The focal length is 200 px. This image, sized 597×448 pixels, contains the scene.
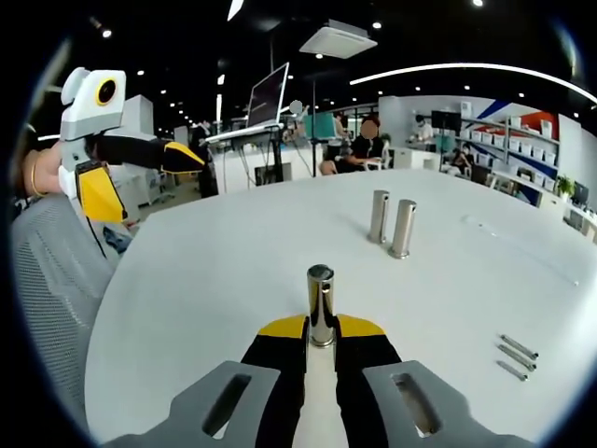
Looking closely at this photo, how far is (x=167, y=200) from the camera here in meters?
3.18

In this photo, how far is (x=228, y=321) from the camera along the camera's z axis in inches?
5.34

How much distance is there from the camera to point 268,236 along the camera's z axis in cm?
26.5

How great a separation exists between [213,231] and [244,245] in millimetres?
81

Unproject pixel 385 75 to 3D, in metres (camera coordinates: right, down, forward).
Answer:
(1.752, -3.592, 3.372)

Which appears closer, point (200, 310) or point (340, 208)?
point (200, 310)

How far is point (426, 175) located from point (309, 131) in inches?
53.04

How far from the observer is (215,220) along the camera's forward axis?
324 mm

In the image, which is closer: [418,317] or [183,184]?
[418,317]

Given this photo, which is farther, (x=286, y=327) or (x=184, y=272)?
(x=184, y=272)

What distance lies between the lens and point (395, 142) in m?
4.89

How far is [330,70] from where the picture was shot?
1462mm

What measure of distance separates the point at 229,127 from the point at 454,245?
4.95m

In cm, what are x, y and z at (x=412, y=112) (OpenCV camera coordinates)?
(280.5, -319.2, 425.8)

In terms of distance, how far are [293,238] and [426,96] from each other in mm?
5985

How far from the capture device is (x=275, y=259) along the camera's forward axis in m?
0.22

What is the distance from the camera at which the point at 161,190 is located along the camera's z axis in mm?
3270
